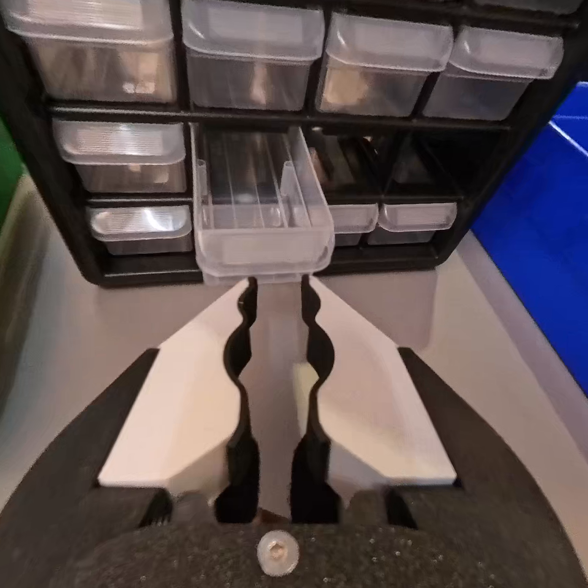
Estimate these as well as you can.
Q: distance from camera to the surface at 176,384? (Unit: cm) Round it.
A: It's 8 cm away.
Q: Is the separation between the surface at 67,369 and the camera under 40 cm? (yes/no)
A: Yes
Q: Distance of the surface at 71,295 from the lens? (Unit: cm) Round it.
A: The depth is 22 cm.
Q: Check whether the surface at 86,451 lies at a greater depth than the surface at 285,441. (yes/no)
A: No
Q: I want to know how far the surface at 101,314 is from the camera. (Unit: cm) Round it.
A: Around 21 cm.
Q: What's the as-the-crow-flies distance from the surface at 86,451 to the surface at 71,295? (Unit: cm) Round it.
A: I'd say 19 cm.
